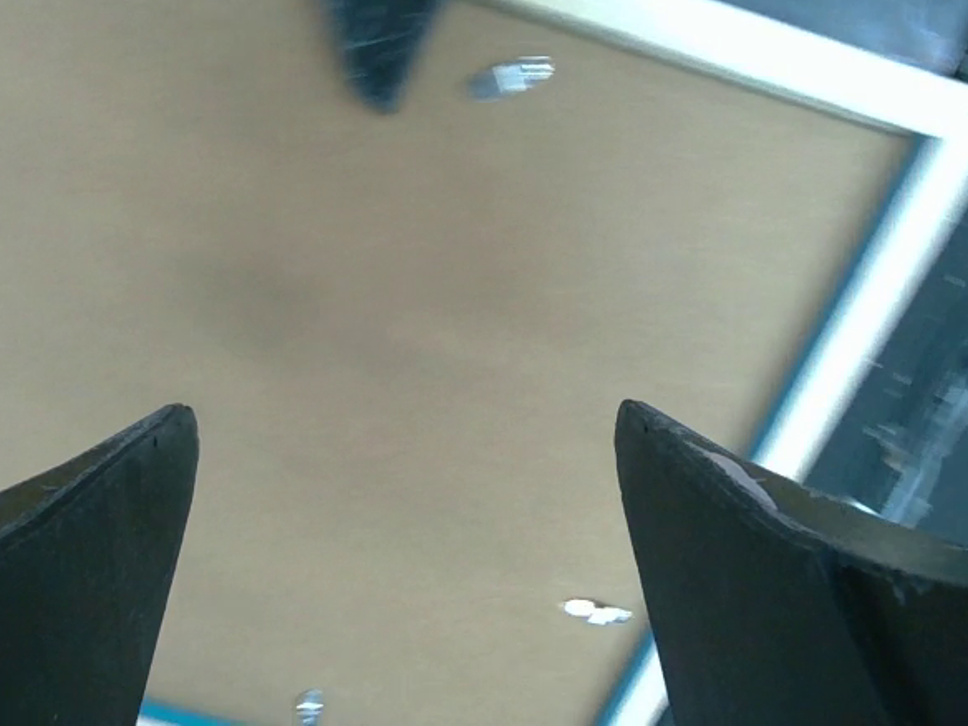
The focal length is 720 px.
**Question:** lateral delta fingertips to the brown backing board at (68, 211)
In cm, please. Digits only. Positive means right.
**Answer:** -11.4

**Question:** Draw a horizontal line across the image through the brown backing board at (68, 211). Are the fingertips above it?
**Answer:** no

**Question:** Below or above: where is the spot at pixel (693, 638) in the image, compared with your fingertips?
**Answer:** below

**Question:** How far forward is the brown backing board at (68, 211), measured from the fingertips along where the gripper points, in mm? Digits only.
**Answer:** 105

